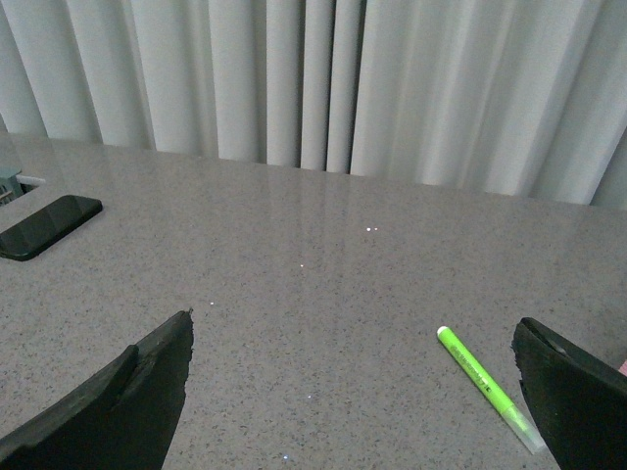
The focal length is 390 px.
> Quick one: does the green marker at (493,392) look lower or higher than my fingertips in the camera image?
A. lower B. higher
A.
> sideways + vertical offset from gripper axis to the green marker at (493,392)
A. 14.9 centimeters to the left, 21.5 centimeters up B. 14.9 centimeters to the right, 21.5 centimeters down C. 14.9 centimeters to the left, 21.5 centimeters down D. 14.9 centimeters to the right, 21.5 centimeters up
B.
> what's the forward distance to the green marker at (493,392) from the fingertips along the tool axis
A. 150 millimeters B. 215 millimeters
A.
